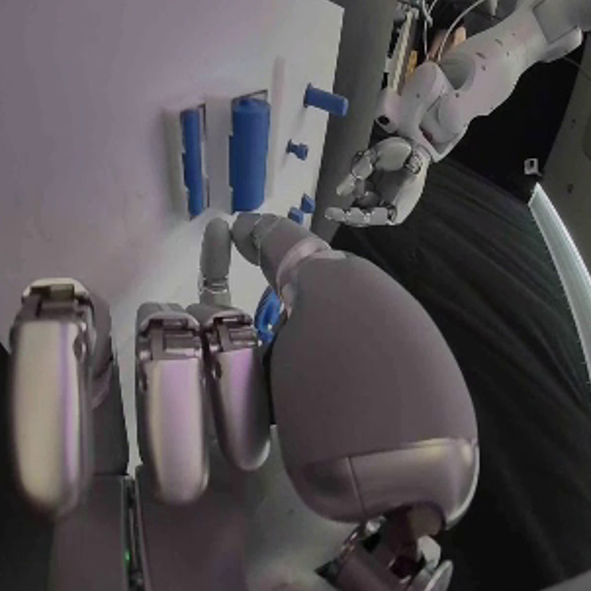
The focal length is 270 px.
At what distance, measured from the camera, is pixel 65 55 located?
58mm

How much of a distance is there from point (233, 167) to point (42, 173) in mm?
113

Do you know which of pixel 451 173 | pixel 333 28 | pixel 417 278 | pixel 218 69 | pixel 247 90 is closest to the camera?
pixel 218 69

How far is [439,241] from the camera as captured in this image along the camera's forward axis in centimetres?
123.5

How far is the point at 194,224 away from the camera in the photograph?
0.174 metres

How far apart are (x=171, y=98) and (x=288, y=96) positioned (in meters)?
0.128

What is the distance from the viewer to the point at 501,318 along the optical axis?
106.1 cm

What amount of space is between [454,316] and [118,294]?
1.161 meters

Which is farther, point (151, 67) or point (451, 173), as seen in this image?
point (451, 173)

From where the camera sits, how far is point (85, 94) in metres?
0.073

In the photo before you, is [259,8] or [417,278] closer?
[259,8]

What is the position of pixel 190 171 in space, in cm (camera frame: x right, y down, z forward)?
(-5.9, -5.6, 13.4)

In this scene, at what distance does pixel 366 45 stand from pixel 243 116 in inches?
16.37

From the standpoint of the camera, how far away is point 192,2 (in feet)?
0.320

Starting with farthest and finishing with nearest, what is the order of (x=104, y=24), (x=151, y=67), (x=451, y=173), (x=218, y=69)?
(x=451, y=173) → (x=218, y=69) → (x=151, y=67) → (x=104, y=24)

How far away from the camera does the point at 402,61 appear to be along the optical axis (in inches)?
47.52

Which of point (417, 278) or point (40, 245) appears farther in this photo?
point (417, 278)

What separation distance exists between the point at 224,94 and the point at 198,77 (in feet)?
0.088

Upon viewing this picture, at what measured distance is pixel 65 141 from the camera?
74 mm

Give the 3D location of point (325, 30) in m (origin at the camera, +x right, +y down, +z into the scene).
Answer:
(0.040, -0.237, 0.235)

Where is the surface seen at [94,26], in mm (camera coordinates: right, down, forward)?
(-79, -87, 63)

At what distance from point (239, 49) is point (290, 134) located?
105 mm

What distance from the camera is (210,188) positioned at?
6.18 inches
